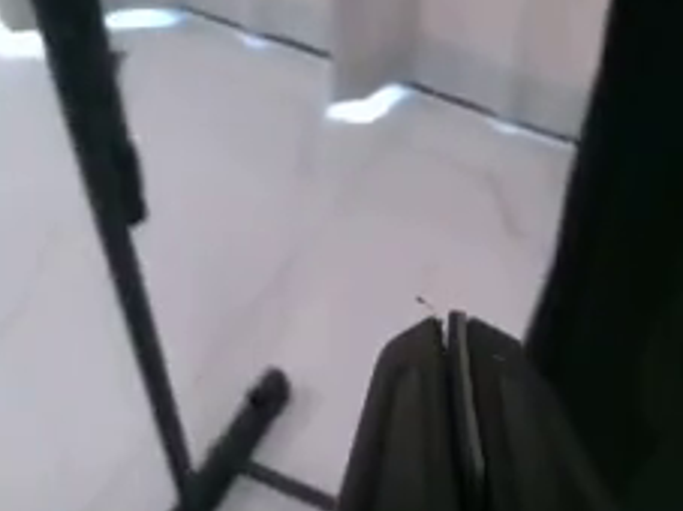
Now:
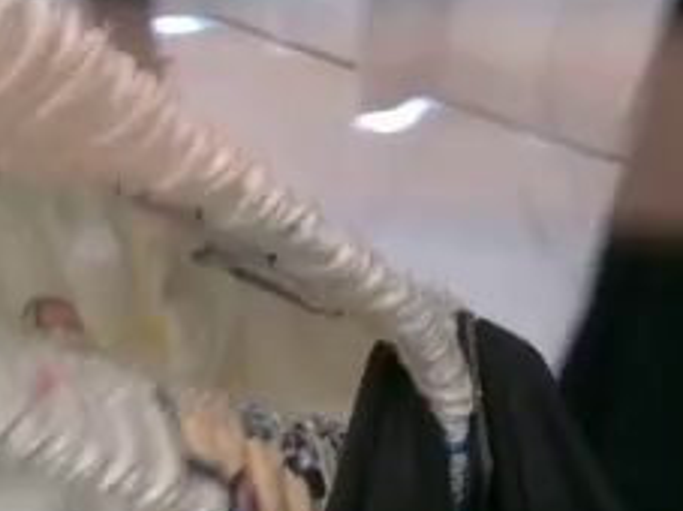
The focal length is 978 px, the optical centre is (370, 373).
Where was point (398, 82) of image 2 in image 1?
[369, 71]
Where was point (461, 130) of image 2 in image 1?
[432, 117]
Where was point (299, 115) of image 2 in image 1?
[269, 107]
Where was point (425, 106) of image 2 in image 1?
[398, 94]
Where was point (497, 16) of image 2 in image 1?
[465, 3]
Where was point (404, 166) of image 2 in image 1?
[375, 156]
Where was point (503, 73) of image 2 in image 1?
[473, 60]
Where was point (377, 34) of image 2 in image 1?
[348, 25]
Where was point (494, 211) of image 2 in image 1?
[467, 199]
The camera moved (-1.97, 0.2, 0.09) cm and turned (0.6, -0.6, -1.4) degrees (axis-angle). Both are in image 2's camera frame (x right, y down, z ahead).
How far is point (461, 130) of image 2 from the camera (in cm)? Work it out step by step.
In image 1: (432, 117)
Lens distortion: small
With the camera's turn undone = (432, 117) rotated by (-0.6, 0.6, 1.4) degrees = (448, 129)
Shift in x = 448 - 461 = -13 px
Pixels from centre = 448 - 370 = 78 px
Depth = (focal length * move right - pixels from centre * move ahead) / shift = (978 * (-1.97) - 78 * 0.09) / (-13) = (-1926.66 - 7.02) / (-13) = -1933.68 / (-13) = 148.7 cm
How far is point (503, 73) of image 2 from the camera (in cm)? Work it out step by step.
In image 1: (473, 60)
Lens distortion: small
With the camera's turn undone = (473, 60) rotated by (-0.6, 0.6, 1.4) degrees = (490, 74)
Shift in x = 490 - 503 = -13 px
Pixels from centre = 490 - 370 = 120 px
Depth = (focal length * move right - pixels from centre * move ahead) / shift = (978 * (-1.97) - 120 * 0.09) / (-13) = (-1926.66 - 10.8) / (-13) = -1937.46 / (-13) = 149.0 cm
